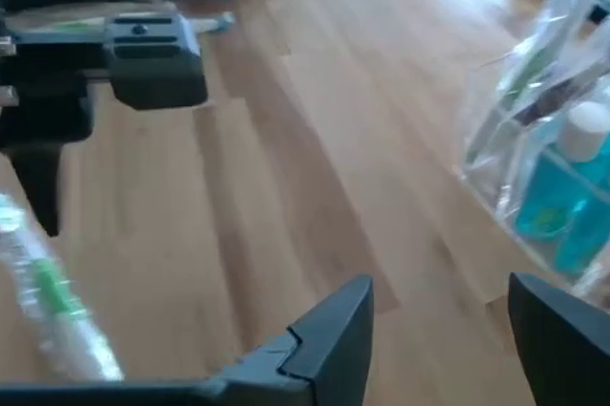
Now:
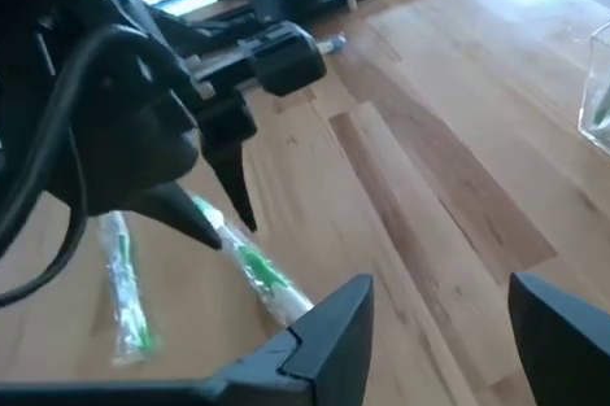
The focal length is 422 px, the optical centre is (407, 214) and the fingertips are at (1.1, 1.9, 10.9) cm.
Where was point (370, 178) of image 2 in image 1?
[219, 190]
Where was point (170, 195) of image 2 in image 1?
out of view
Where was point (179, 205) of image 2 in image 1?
out of view
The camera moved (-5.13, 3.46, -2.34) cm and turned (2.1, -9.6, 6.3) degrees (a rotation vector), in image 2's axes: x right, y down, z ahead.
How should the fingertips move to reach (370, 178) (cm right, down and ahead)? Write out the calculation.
In image 1: (219, 190)
Lens distortion: small
Without the rotation = (219, 190) rotated by (-2.1, 9.6, -6.3) degrees = (298, 222)
Parallax in x = 298 - 370 = -72 px
Pixels from centre = 298 - 407 = -109 px
Depth = (focal length × move right - pixels from centre × move ahead) / parallax = (422 × (-5.13) - (-109) × (-2.34)) / (-72) = (-2164.86 - 255.06) / (-72) = -2419.92 / (-72) = 33.6 cm
Right of the camera = (x - centre x) × depth / focal length = (370 - 407) × 33.6 / 422 = -2.9 cm
Down from the camera = (y - centre y) × depth / focal length = (178 - 214) × 33.6 / 422 = -2.9 cm
Offset = (right, down, depth) - fingertips = (-2.9, -2.9, 33.6) - (1.1, 1.9, 10.9) = (-4.0, -4.8, 22.7) cm
Between the fingers? no
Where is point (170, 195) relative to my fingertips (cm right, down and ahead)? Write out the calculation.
In image 1: out of view, so can't triangulate
Depth ≈ 22.2 cm
Right of the camera = (x - centre x) × depth / focal length = (170 - 407) × 22.2 / 422 = -12.5 cm
Down from the camera = (y - centre y) × depth / focal length = (195 - 214) × 22.2 / 422 = -1.0 cm
Offset = (right, down, depth) - fingertips = (-12.5, -1.0, 22.2) - (1.1, 1.9, 10.9) = (-13.6, -2.9, 11.3) cm
Between the fingers? no
